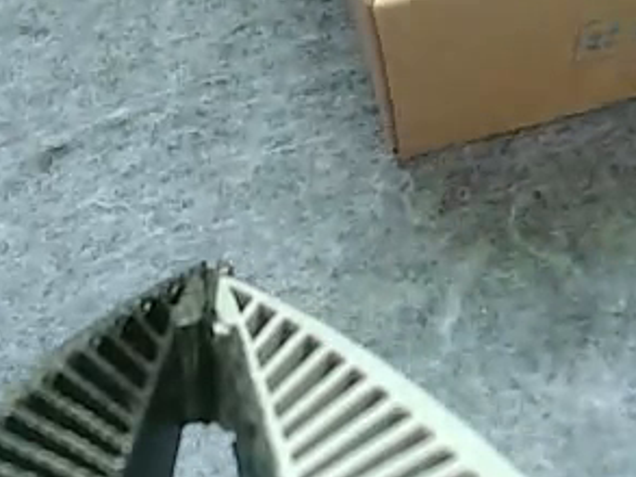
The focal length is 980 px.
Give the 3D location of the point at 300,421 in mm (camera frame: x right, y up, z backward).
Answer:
(-2, -19, -103)

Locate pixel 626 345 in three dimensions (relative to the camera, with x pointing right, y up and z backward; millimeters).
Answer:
(51, -18, -170)

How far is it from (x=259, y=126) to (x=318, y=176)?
1.7cm

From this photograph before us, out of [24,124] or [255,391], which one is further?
[24,124]

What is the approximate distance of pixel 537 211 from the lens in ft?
0.596

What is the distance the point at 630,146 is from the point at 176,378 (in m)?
0.105

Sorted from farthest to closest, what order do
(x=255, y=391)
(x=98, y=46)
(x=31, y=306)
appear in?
(x=98, y=46), (x=31, y=306), (x=255, y=391)

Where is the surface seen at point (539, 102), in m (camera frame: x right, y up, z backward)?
(0.040, 0.025, -0.179)

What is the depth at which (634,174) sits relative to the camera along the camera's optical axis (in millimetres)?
181

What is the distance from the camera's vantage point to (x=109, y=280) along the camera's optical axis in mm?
191

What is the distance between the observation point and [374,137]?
7.62 inches

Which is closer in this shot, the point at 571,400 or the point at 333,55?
the point at 571,400

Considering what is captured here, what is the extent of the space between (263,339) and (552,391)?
0.071m

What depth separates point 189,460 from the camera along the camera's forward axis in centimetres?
17.5

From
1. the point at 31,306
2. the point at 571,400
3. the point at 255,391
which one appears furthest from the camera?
the point at 31,306

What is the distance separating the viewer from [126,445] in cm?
9.9

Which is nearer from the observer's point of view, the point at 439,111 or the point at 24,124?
the point at 439,111

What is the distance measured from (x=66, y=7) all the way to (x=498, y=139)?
0.343 ft

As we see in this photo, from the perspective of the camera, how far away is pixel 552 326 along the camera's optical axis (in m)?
0.173

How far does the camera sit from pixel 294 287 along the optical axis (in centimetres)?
18.4

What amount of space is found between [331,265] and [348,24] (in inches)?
2.16

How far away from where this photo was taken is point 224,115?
202mm

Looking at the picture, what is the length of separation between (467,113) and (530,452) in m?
0.059
